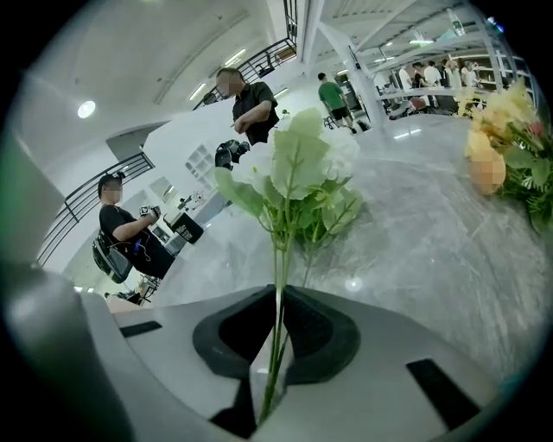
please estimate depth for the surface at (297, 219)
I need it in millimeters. About 112 mm.
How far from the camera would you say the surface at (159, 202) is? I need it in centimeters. About 324.6 cm.
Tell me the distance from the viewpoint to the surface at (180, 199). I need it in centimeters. About 351.8 cm.
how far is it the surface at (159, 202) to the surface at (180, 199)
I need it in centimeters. About 71.5 cm.
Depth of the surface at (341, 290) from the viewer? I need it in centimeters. About 9.8 cm.
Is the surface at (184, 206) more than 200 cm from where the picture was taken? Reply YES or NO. YES.
